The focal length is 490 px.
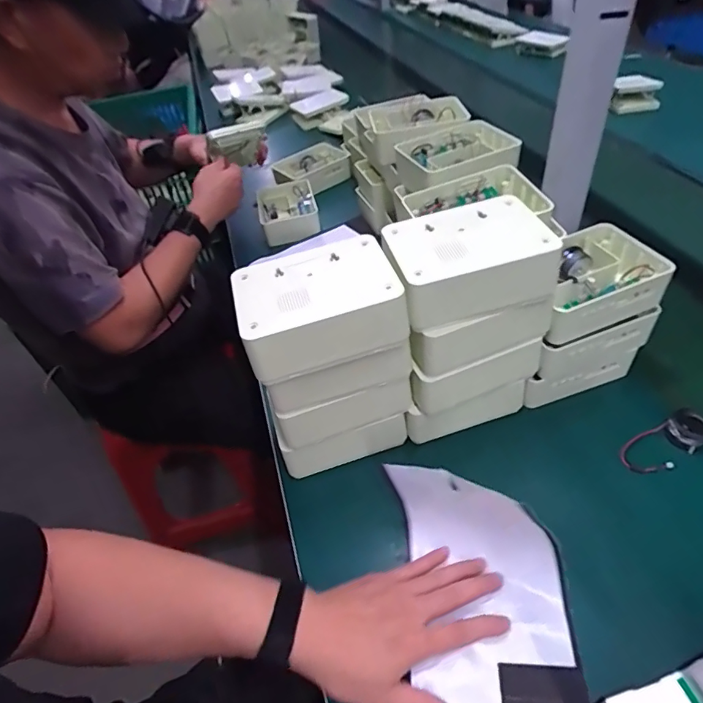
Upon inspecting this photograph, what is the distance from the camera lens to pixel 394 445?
55.2 centimetres

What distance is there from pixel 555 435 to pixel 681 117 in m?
1.045

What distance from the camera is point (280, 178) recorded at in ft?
3.287

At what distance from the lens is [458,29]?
1806mm

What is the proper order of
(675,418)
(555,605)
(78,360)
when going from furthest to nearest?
(78,360) > (675,418) > (555,605)

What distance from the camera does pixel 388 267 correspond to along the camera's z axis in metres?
0.419

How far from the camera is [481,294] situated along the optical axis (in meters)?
0.424

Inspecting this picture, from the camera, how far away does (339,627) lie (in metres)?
0.382

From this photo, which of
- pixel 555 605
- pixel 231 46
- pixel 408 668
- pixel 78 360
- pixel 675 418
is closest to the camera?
pixel 408 668

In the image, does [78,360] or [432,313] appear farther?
[78,360]

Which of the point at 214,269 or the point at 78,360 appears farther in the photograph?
the point at 214,269

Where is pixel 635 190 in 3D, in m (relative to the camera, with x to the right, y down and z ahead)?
(0.478, -0.272, 0.820)

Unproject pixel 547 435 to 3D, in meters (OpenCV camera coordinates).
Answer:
(0.221, 0.095, 0.548)

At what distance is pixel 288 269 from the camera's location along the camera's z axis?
440mm

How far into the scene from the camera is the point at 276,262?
44.8 centimetres

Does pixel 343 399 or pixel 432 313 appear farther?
pixel 343 399

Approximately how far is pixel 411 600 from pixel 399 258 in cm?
29.2

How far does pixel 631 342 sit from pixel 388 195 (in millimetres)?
440

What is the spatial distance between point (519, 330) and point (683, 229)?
0.535 metres

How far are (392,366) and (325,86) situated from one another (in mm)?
1106

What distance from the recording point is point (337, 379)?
1.466 ft

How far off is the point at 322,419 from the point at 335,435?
3.4 centimetres

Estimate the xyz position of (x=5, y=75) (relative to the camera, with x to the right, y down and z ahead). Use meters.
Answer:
(-0.455, -0.364, 0.641)
